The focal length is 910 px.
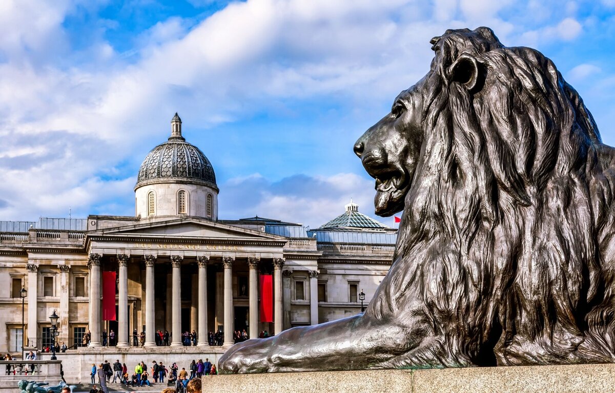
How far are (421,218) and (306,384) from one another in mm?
889

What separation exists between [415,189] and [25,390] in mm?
14017

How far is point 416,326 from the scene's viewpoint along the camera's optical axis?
3.87m

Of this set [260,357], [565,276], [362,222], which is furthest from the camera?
[362,222]

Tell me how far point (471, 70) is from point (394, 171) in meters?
0.63

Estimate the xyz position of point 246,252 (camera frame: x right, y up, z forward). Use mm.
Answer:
(-3699, -3434, 55281)

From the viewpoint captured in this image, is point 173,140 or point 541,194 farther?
point 173,140

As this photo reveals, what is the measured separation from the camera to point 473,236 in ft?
12.4

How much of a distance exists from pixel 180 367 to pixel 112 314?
5.01 m

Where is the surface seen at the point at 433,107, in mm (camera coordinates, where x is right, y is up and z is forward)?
(567, 400, 4074)

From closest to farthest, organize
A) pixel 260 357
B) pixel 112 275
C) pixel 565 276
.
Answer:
pixel 565 276 < pixel 260 357 < pixel 112 275

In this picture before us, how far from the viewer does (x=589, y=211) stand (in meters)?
3.71

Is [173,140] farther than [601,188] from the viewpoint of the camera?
Yes

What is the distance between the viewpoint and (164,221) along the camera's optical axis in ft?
176

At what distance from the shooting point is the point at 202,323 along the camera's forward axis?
53.8 metres

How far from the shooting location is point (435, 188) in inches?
155

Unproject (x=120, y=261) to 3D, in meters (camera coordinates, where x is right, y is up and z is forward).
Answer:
(-10.90, -3.80, 52.97)

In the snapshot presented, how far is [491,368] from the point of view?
136 inches

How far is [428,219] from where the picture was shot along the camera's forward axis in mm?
3957

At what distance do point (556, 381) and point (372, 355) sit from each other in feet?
2.98

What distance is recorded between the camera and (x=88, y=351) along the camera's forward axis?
48.8 meters

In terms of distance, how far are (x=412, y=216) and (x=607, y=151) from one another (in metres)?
0.89
